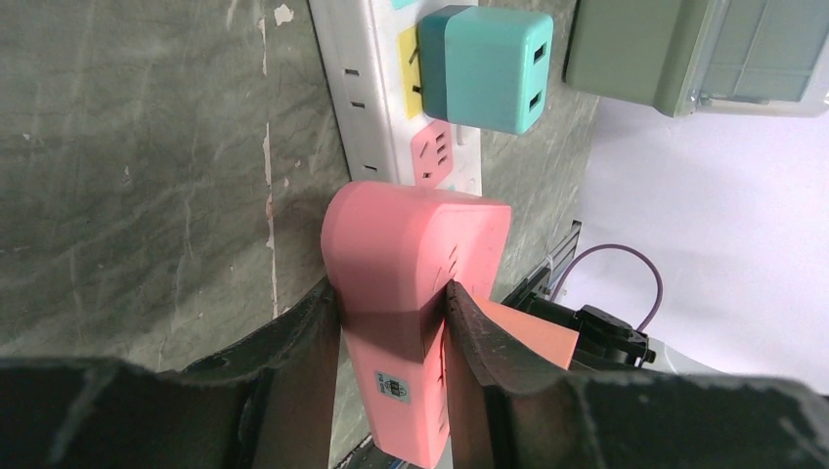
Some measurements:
**Using a depth slice that isolates whichever of the long white power strip near <410, 150> and the pink socket block near <410, 236> is nearer, would the slice contain the pink socket block near <410, 236>?**
yes

**Suppose the long white power strip near <410, 150> were placed in the pink socket block near <410, 236>'s spot. Would it appear larger in the camera image than it does now?**
yes

**Scanning the photo from top to bottom, which of the pink socket block near <410, 236> or the long white power strip near <410, 150> would you reach first?**
the long white power strip

